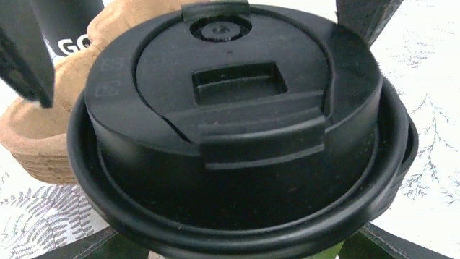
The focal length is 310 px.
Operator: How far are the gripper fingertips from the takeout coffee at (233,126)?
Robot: about 92 mm
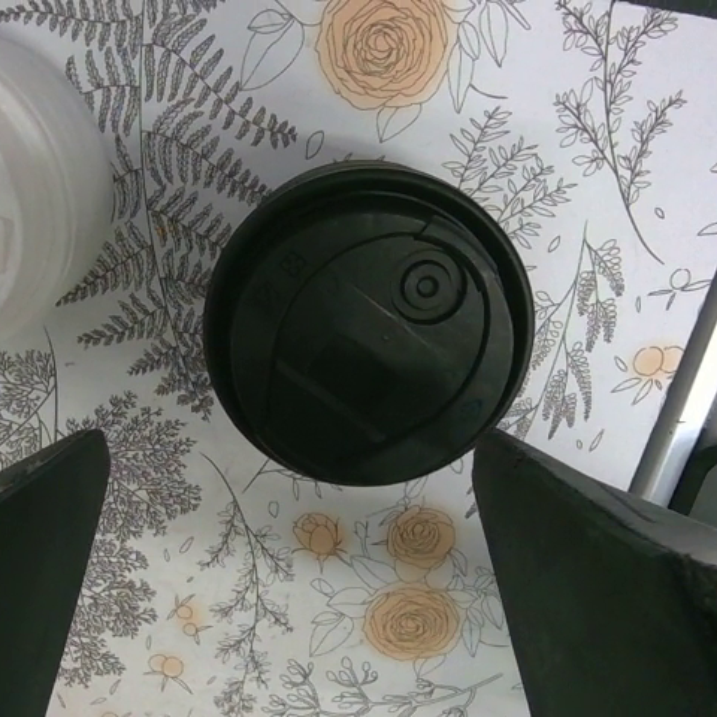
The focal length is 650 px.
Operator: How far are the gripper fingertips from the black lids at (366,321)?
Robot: about 37 mm
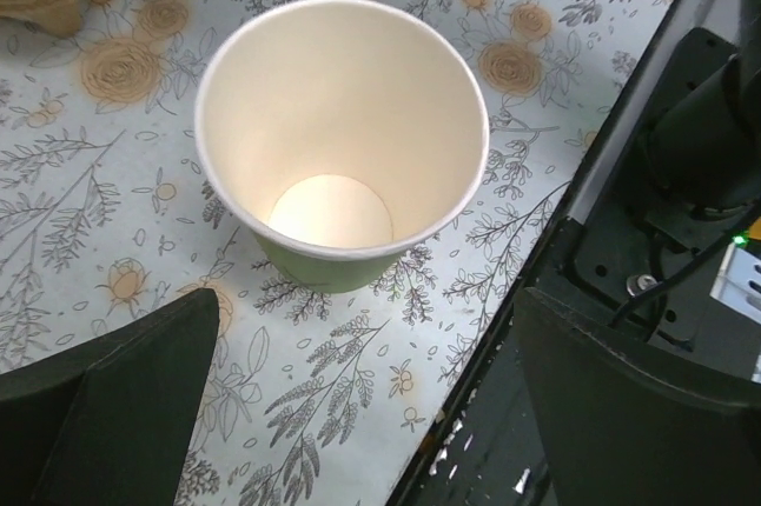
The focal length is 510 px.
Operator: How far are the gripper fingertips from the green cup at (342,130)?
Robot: about 94 mm
